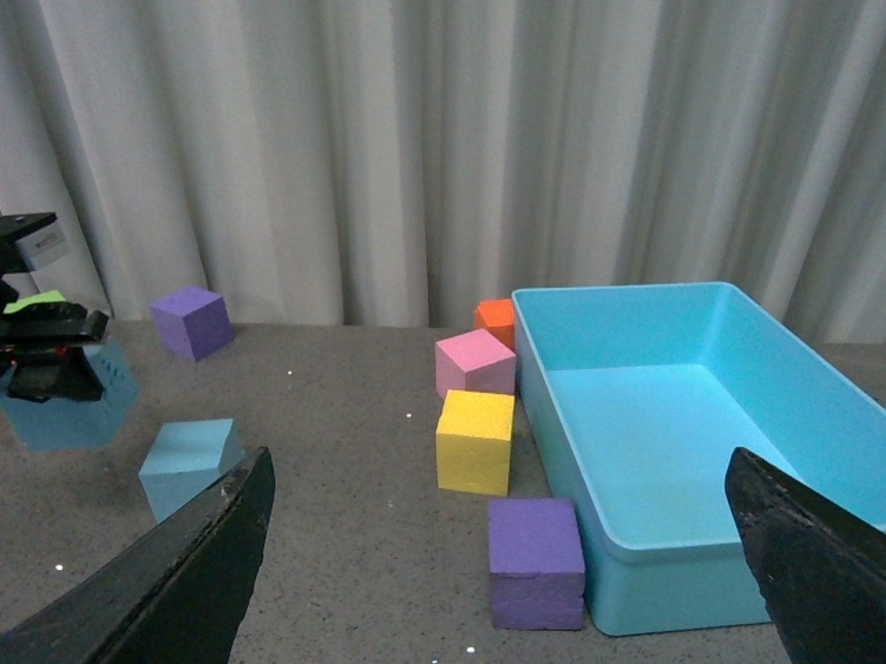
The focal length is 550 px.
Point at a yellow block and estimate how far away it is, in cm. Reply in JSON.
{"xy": [475, 428], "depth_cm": 43.7}
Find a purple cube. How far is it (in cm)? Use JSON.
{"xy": [536, 560], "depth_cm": 33.5}
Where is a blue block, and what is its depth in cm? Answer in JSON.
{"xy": [191, 453], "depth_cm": 41.4}
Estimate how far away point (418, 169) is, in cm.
62.5
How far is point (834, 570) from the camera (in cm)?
7.5
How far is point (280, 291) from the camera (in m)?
0.698
